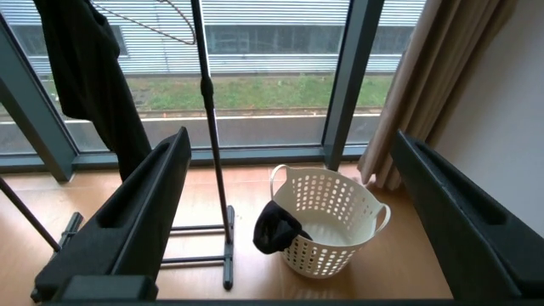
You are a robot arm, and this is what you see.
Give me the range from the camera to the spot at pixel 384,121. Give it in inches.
54.2
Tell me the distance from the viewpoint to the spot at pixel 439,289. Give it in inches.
45.1
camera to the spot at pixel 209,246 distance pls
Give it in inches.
49.0
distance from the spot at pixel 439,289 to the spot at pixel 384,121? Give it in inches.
30.8
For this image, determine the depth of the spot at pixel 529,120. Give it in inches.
37.0
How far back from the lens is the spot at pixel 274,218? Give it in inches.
40.0
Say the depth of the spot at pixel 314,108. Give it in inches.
64.6
